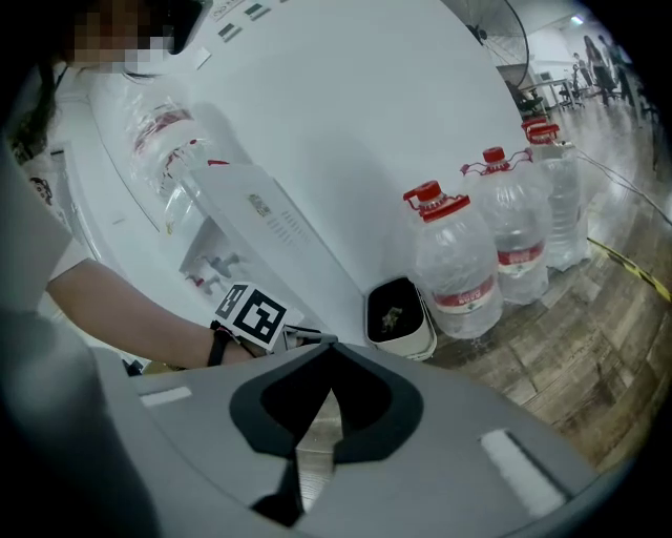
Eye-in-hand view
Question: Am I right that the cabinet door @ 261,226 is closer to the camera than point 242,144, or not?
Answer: yes

